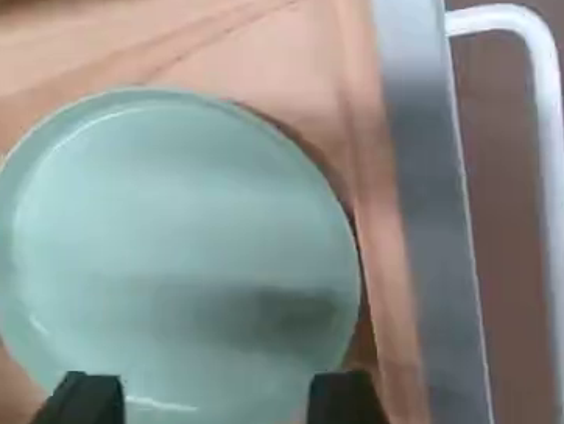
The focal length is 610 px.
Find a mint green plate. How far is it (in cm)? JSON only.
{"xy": [167, 247], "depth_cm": 30.6}
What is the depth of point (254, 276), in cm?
29.8
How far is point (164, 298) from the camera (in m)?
0.314
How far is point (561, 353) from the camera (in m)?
0.199
